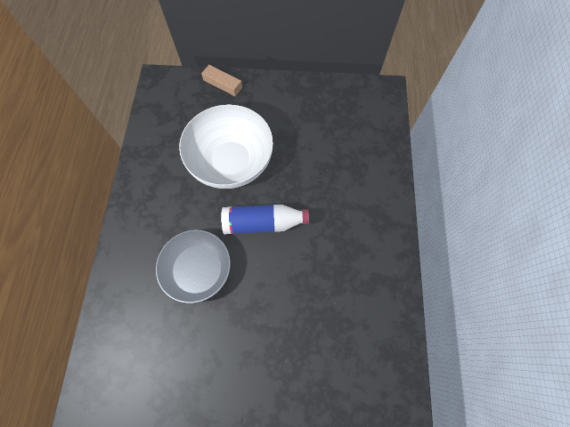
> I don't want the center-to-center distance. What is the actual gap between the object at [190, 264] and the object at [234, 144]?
9.4 cm
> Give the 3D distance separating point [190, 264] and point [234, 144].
29.3 cm
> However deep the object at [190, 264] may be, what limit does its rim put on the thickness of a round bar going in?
13.9 cm
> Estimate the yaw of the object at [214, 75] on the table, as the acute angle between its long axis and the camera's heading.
59°
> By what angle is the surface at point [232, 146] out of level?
1°
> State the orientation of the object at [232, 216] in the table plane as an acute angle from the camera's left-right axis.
3°
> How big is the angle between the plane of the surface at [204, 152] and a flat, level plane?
27°
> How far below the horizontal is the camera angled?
69°
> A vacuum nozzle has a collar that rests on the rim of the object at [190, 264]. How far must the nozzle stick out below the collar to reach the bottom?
3.4 cm
